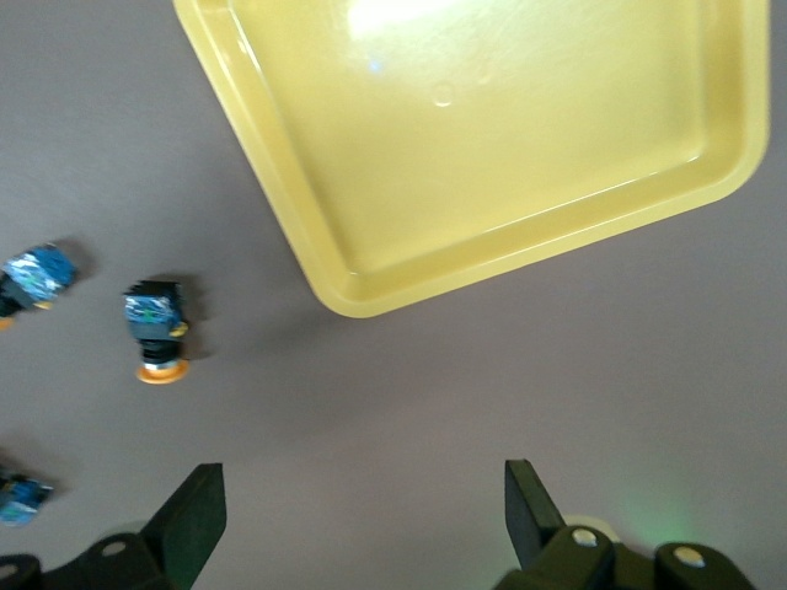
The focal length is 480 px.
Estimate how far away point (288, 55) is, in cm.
31.1
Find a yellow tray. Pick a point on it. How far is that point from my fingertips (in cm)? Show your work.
Where the fingertips would meet: at (364, 470), depth ≈ 16.4 cm
Yellow tray: at (438, 146), depth ≈ 34.0 cm
Ahead = object depth - fingertip depth = 34.0 - 16.4 = 17.6 cm
Right of the fingertips ≈ 4.1 cm
Down from the fingertips ≈ -16.7 cm
Straight-line distance = √(ahead² + right² + down²) = √(17.6² + 4.1² + (-16.7)²) = 24.6 cm
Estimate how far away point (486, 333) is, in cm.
41.2
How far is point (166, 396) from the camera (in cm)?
43.6
